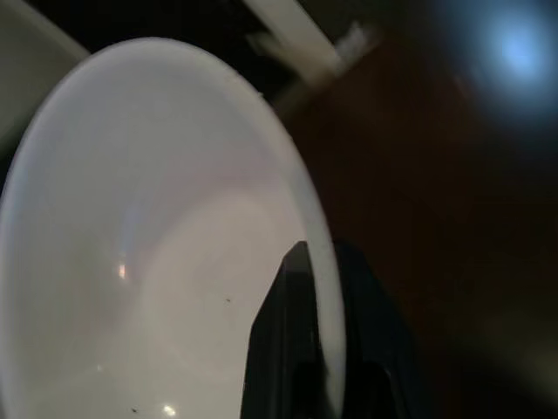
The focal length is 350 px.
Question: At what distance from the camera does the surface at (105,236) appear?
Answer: 15.1 cm.

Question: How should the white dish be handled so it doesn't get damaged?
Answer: Hold it by the rim with a gentle but steady grip, and set it down softly.

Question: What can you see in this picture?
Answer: A dark gripper is at the rim of a white, glossy, rounded dish, with a dark brown surface and blurry pale shapes behind it.

